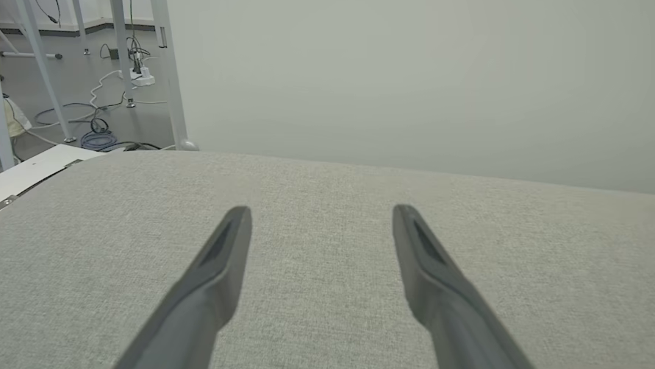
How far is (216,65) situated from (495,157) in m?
0.517

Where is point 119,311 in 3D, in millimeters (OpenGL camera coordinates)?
(-139, -85, -227)

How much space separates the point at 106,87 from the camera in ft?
5.497

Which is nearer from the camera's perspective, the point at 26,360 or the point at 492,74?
the point at 26,360

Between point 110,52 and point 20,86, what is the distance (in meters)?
0.667

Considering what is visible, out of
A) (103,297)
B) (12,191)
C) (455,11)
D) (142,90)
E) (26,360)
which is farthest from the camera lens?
(142,90)

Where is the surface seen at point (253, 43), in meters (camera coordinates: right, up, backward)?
(-0.124, 0.234, -0.591)

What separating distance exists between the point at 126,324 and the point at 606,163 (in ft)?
2.453

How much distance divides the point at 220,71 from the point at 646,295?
0.625 meters

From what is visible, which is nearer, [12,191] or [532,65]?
[532,65]

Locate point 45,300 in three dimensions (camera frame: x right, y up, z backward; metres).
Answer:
(-0.197, -0.081, -0.231)

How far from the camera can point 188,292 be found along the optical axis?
0.232 feet

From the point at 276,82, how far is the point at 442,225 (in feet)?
1.357

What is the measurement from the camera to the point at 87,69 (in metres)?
1.898

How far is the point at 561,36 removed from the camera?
1.753ft

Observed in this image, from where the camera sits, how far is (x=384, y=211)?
1.114 ft

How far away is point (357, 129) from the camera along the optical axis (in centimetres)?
65.2

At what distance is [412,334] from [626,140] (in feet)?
1.983

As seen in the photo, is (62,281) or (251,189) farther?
(251,189)

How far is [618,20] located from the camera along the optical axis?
0.514 metres

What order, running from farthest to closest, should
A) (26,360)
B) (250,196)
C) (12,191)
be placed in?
(12,191), (250,196), (26,360)

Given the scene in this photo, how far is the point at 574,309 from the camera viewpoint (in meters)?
0.252

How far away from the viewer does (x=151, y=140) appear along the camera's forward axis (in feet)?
4.099
